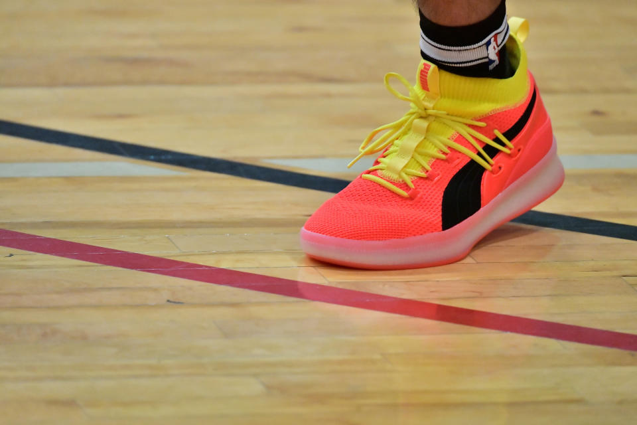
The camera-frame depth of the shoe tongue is 4.9 ft.
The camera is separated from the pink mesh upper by 4.8 ft.
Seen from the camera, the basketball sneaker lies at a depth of 4.9 ft.
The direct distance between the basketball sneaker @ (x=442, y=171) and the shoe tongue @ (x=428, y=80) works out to 0.3 ft.
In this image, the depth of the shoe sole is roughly 4.8 ft.
